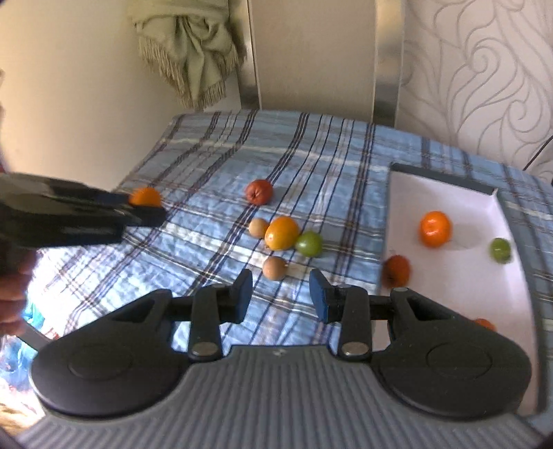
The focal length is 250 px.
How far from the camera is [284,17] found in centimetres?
44.7

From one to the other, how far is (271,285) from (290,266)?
2.8 cm

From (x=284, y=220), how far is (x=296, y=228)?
1.4cm

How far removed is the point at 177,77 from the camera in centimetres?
46.7

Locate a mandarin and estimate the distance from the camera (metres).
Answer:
(434, 228), 0.232 metres

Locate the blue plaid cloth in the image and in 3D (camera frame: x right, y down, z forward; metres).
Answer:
(207, 165), at (-0.122, -0.079, 0.417)

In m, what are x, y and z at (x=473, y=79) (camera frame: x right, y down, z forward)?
(0.430, -0.296, 0.391)

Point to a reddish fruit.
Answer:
(396, 269)

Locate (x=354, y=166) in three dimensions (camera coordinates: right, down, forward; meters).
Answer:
(0.115, -0.071, 0.386)

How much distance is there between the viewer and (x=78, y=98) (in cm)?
36.9

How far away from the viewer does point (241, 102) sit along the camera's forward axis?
62.3cm

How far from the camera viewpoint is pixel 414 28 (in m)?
0.386

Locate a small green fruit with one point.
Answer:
(500, 249)

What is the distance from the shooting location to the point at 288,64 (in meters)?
0.524

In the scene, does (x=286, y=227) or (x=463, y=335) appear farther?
(x=286, y=227)

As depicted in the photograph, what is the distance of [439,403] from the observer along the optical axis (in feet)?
0.106

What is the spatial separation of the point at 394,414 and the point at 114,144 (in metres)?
0.639

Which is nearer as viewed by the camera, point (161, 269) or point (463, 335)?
point (463, 335)

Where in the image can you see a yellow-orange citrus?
(282,232)

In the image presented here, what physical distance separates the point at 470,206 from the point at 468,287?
0.451 feet

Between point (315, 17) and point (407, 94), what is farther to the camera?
point (407, 94)

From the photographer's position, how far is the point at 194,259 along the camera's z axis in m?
0.269

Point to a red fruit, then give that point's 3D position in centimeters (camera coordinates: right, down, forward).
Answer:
(259,191), at (-2.5, -2.6, 31.5)
